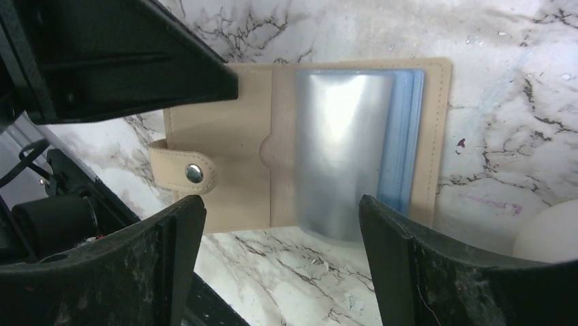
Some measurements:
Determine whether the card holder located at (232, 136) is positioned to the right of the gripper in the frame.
no
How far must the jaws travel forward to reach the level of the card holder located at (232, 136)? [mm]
38
